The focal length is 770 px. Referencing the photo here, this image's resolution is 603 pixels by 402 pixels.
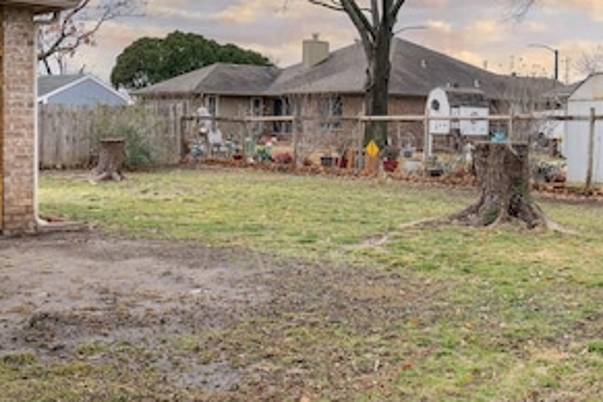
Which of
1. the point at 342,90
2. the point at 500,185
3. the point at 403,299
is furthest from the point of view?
the point at 342,90

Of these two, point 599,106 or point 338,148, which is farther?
point 338,148

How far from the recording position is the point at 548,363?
15.0 feet

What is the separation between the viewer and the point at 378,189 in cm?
1749

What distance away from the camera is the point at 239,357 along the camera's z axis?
5.01 m

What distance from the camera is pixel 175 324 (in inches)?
233

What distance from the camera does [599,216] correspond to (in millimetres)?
12337

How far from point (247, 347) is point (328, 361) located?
66 centimetres

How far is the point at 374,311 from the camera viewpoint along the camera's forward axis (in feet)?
19.9

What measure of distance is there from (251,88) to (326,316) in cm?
3827

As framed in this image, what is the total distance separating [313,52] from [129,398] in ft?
130

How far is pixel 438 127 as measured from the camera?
33.6 metres

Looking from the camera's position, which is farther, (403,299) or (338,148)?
(338,148)

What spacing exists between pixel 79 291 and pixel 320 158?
1718cm

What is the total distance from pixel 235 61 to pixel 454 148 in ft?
84.7

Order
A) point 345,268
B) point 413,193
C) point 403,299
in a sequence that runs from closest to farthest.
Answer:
point 403,299 < point 345,268 < point 413,193

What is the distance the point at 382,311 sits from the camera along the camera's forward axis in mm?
6057

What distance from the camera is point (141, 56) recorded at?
51.1 metres

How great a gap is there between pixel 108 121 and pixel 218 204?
9826mm

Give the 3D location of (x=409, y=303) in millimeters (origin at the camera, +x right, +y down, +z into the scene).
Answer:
(892, 838, 6305)

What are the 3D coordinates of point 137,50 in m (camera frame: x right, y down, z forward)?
(-10.34, -9.75, 51.29)

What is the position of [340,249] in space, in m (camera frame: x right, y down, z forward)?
(0.48, 0.57, 9.13)
